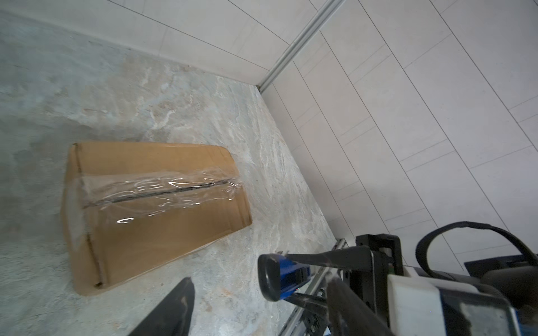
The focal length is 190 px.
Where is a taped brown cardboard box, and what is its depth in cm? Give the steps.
Pixel: (144, 210)
Opposite edges: (141, 142), (165, 263)
Span in pixels = √((165 − 141)² + (263 − 142)²) = 123 px
Actual span ≈ 12.6 cm
Distance from the camera = focal length × actual span / span in pixels = 190 × 12.6 / 123 = 19.5 cm
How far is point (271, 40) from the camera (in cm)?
68.5
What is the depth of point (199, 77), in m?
0.599
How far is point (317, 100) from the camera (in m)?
0.760
